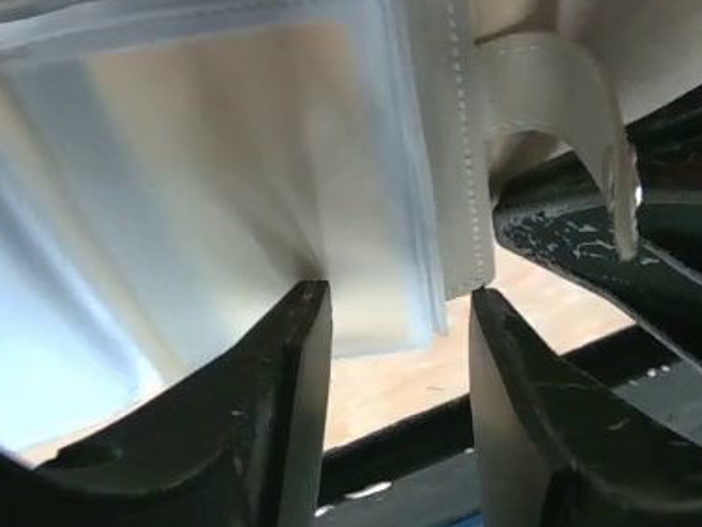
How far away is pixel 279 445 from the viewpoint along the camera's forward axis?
93mm

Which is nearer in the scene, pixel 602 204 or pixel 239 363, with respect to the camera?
pixel 239 363

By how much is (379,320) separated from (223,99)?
0.236 ft

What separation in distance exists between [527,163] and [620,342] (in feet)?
0.395

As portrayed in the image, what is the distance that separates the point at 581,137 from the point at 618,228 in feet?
0.057

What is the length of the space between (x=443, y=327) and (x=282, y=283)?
0.044 m

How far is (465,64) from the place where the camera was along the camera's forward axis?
13.7cm

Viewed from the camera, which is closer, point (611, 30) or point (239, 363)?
point (239, 363)

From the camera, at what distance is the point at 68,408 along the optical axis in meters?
0.182

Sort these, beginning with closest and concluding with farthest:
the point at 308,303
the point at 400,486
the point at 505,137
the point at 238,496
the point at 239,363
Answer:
1. the point at 238,496
2. the point at 239,363
3. the point at 308,303
4. the point at 505,137
5. the point at 400,486

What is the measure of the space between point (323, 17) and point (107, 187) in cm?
4.7

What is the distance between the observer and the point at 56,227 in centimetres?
14.2

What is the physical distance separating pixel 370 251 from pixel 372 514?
16.3cm

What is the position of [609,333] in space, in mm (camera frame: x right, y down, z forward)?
(79, 21, 245)

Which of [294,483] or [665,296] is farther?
[665,296]

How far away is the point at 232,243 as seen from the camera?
0.155 m

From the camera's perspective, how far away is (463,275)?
0.590 ft

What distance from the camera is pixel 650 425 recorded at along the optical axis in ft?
0.273

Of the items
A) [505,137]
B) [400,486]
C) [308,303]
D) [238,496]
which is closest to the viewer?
[238,496]

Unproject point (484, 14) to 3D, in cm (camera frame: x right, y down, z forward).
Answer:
(2.3, -4.3, 13.4)

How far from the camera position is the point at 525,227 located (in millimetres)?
161

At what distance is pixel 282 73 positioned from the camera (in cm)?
12.9

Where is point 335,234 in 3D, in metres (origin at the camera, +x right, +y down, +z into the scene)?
(-0.003, -0.006, 0.159)
